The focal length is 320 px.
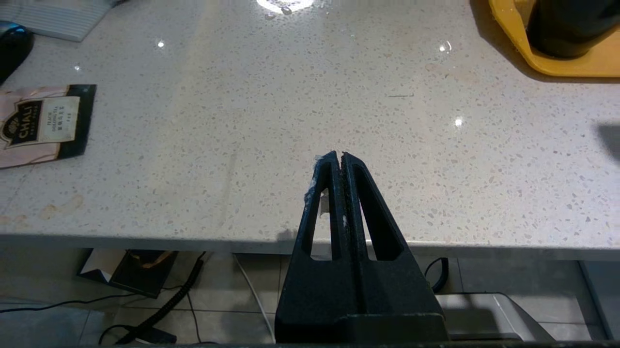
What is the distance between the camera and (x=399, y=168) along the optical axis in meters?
0.28

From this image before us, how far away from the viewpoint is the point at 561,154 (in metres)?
0.29

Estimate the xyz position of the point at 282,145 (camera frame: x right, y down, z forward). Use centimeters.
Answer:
(-2.8, -3.1, 29.1)

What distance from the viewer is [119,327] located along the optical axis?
3.208 ft

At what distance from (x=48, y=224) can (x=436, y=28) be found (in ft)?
1.43

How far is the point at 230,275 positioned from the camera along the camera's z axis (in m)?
1.06

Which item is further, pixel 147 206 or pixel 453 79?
pixel 453 79

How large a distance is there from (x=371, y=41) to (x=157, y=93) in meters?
0.24

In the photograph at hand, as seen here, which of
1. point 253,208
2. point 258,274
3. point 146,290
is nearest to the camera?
point 253,208

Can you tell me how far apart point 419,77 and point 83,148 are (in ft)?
1.10

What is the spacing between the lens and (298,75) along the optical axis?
0.33 m

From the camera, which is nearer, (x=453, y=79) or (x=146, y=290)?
(x=453, y=79)

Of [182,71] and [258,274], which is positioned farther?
[258,274]

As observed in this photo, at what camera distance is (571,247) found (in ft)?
0.82

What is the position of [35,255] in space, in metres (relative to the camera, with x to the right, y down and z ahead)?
(-0.663, 0.185, 0.745)

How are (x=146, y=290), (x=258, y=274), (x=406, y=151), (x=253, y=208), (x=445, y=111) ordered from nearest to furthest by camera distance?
(x=253, y=208) → (x=406, y=151) → (x=445, y=111) → (x=146, y=290) → (x=258, y=274)

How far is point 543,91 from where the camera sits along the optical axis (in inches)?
12.72

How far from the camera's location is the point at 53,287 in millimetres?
782

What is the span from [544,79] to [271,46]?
0.29 m

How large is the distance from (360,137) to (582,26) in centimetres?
23.7

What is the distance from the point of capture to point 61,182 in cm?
27.6

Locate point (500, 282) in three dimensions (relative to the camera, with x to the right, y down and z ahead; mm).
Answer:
(636, 355, 1065)

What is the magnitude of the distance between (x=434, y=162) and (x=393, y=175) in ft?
0.13
